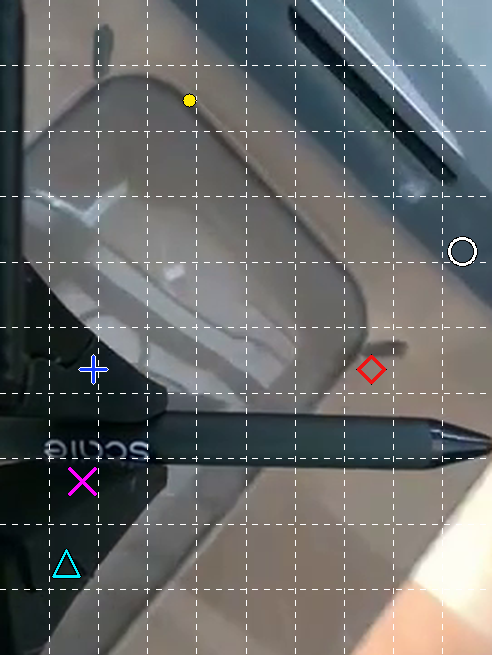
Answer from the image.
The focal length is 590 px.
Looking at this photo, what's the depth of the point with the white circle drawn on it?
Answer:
8.3 in
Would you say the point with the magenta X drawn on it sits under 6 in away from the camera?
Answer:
yes
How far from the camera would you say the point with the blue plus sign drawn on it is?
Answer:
2.9 in
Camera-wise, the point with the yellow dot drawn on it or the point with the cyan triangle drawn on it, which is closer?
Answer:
the point with the cyan triangle drawn on it
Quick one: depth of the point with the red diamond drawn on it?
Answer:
7.9 in
